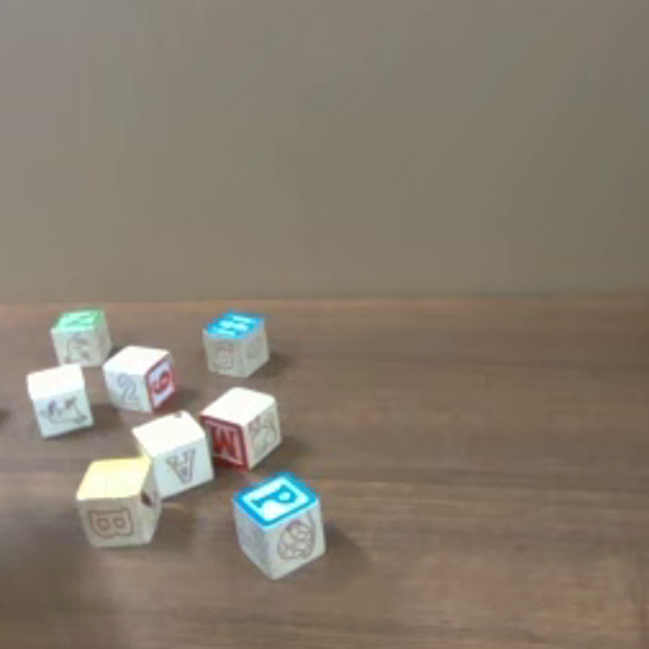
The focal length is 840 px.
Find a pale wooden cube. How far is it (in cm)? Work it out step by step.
Location: (116, 496)
Edge pixels: (119, 460), (119, 545)
Size in the image = 545 - 460 = 85 px
True size ≈ 4.0 cm
Depth = focal length * true size / size in the image = 840 * 4.0 / 85 = 39.5 cm
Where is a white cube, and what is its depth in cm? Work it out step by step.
Location: (278, 506)
Edge pixels: (262, 482), (298, 567)
Size in the image = sqrt((298 - 262)^2 + (567 - 482)^2) = 92 px
True size ≈ 4.1 cm
Depth = focal length * true size / size in the image = 840 * 4.1 / 92 = 37.4 cm
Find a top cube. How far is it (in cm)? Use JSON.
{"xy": [237, 339], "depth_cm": 52.8}
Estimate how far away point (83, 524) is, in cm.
41.4
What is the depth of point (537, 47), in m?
0.549
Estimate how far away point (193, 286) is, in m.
0.658
